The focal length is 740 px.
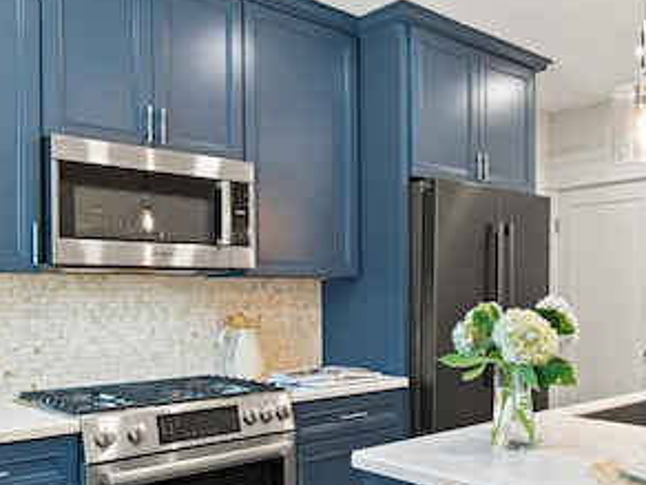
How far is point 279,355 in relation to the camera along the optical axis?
140 inches

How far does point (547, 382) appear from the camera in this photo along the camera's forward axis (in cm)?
164

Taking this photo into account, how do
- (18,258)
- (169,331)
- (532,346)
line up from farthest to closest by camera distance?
(169,331) > (18,258) > (532,346)

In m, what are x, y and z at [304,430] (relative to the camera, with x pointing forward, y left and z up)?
(2.87, 0.06, -0.73)

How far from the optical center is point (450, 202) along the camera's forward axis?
3.27m

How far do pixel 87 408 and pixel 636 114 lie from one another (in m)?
1.92

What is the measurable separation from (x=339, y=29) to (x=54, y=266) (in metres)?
1.67

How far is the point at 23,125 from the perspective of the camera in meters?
2.62

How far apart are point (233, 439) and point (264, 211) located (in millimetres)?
1016

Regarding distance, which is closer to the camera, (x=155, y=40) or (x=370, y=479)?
(x=370, y=479)

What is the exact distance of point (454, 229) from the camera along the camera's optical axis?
3.28 m

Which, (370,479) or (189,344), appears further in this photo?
(189,344)

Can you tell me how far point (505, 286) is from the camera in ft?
11.2

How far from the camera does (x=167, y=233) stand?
287 centimetres

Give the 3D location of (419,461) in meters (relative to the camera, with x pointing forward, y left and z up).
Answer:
(1.61, -0.22, -0.49)

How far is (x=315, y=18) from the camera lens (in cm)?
338

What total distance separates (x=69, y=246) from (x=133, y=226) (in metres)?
0.25

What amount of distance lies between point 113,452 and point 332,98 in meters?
1.84

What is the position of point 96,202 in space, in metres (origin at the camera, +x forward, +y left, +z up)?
(2.71, 0.77, 0.13)

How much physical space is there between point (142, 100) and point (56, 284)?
782 millimetres

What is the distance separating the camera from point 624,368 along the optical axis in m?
4.38

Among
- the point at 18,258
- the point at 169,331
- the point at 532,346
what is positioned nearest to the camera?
the point at 532,346

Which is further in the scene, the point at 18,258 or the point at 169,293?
the point at 169,293
